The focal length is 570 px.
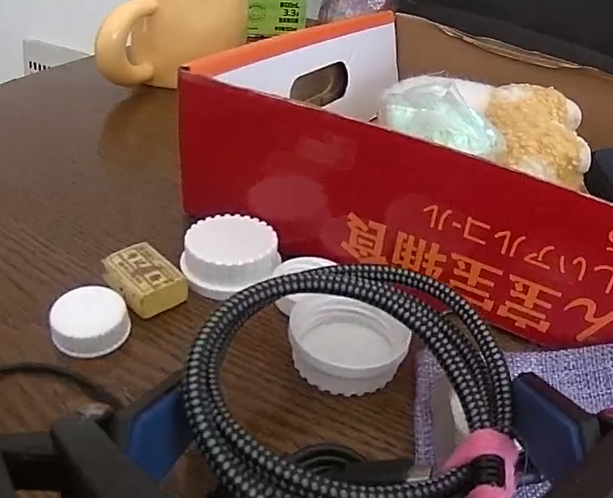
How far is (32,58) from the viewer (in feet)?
3.823

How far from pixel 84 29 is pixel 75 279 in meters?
0.985

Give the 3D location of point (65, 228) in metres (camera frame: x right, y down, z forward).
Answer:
(-0.115, -0.009, 0.256)

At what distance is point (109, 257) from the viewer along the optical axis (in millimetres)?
218

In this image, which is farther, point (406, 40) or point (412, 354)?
point (406, 40)

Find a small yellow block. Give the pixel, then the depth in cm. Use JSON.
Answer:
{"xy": [145, 280], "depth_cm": 20.7}

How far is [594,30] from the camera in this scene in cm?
44.1

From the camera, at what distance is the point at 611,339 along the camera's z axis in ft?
0.594

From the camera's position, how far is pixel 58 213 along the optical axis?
0.869ft

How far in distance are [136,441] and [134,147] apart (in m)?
0.261

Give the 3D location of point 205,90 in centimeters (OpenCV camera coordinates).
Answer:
(-4.2, -6.4, 22.5)

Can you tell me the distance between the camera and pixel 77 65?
47.6cm

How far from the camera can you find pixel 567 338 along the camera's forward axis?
0.625ft

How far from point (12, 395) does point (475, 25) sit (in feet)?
1.643

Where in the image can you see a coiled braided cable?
(329, 280)

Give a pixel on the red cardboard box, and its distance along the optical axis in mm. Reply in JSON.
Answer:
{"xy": [433, 220], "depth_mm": 198}

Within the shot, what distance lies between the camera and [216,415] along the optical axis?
0.406 feet

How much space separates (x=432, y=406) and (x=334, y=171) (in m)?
0.092

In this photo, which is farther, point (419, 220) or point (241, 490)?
point (419, 220)

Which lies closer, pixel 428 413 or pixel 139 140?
pixel 428 413
